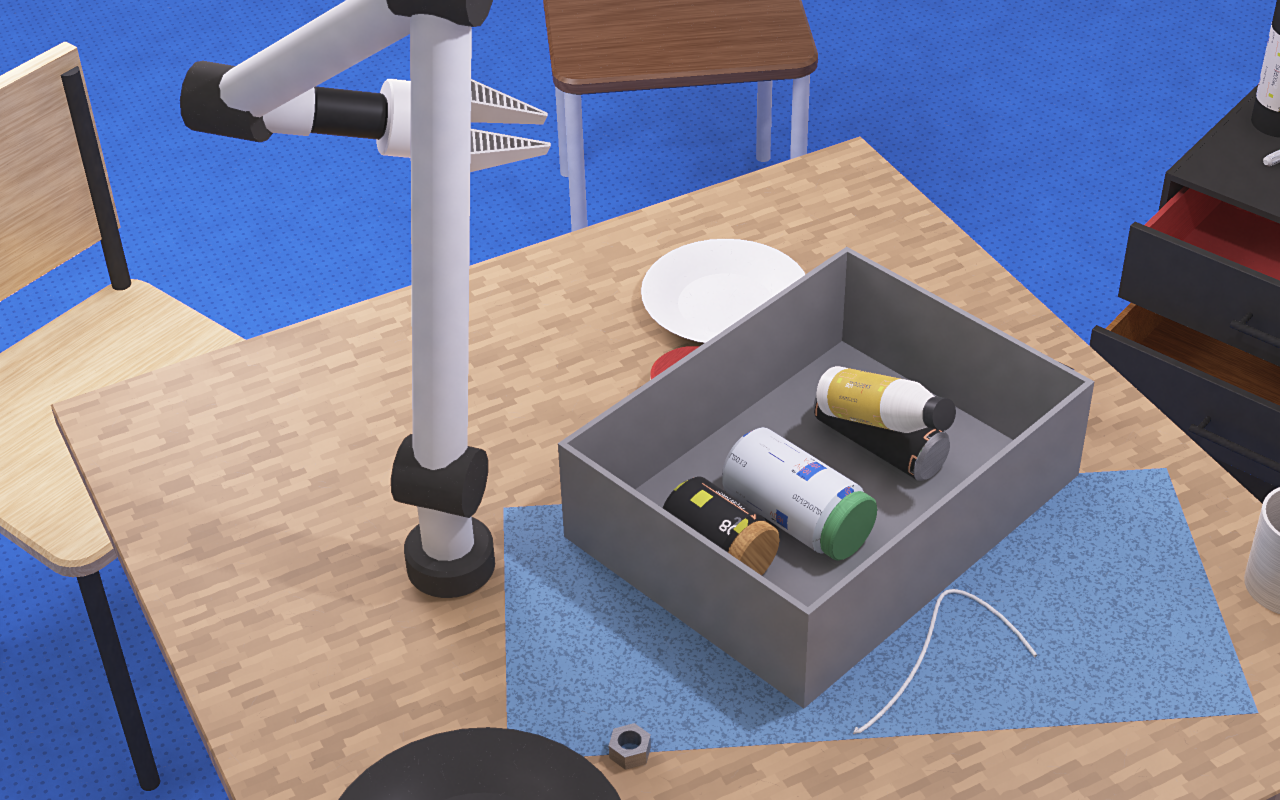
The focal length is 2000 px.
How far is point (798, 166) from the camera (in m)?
2.324
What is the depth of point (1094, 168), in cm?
382.2
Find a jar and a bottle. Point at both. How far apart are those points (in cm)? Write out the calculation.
Jar: at (725, 522), depth ≈ 179.7 cm
Bottle: at (882, 401), depth ≈ 183.9 cm
Difference across the image ≈ 18.2 cm
Depth difference = 183.9 - 179.7 = 4.2 cm
Straight-line distance = √(difference across the image² + depth difference²) = √(18.2² + 4.2²) = 18.7 cm
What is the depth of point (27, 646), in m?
2.974
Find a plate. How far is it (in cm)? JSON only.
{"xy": [714, 285], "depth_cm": 215.5}
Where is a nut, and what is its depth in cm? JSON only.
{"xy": [627, 737], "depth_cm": 169.3}
